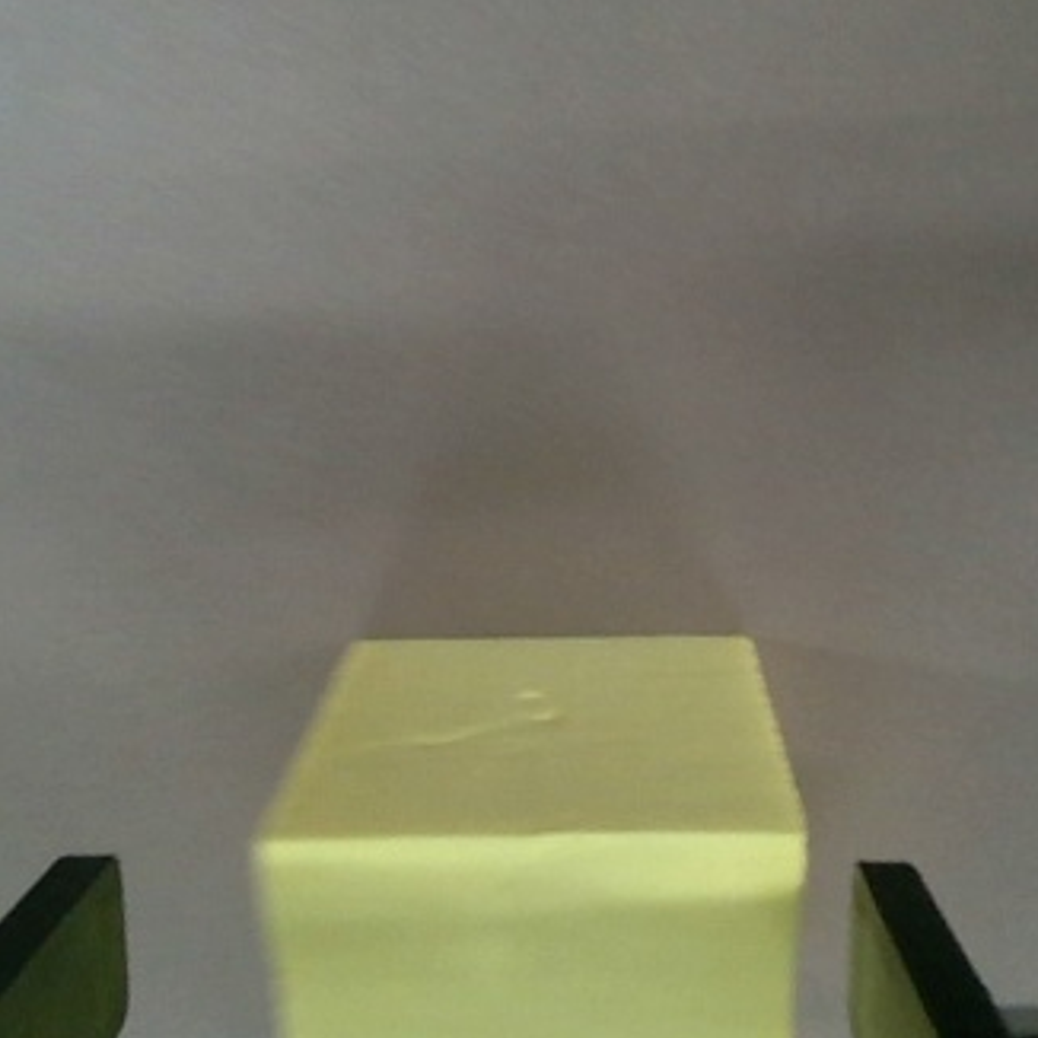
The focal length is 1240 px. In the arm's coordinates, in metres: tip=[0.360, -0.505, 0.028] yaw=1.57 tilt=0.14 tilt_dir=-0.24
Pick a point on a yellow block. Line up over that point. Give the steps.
Yellow block: pixel (533, 915)
Where the gripper would land: (486, 932)
Offset right in the image ≈ 0.008 m
Offset up in the image ≈ 0.021 m
Image right, in the arm's axes = (cos(yaw), sin(yaw)) = (cos(1.57), sin(1.57)) = (0.001, 1.000)
Image up, in the arm's axes = (-sin(yaw), cos(yaw)) = (-1.000, 0.001)
Move = offset right × image right + offset up × image up = 0.008 × (0.001, 1.000) + 0.021 × (-1.000, 0.001) = (-0.021, 0.008) m
New position = tip + move = (0.360, -0.505) + (-0.021, 0.008) = (0.339, -0.497) m
Distance to move = √((-0.021)² + 0.008²) = 0.022 m
Already lined up (within 0.02 m)? 0.022 ≥ 0.02, so no
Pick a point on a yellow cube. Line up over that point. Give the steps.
Yellow cube: pixel (533, 807)
Where the gripper would land: (486, 932)
Offset right in the image ≈ 0.008 m
Offset up in the image ≈ 0.030 m
Image right, in the arm's axes = (cos(yaw), sin(yaw)) = (cos(1.57), sin(1.57)) = (0.001, 1.000)
Image up, in the arm's axes = (-sin(yaw), cos(yaw)) = (-1.000, 0.001)
Move = offset right × image right + offset up × image up = 0.008 × (0.001, 1.000) + 0.030 × (-1.000, 0.001) = (-0.030, 0.008) m
New position = tip + move = (0.360, -0.505) + (-0.030, 0.008) = (0.330, -0.497) m
Distance to move = √((-0.030)² + 0.008²) = 0.031 m
Already lined up (within 0.02 m)? 0.031 ≥ 0.02, so no
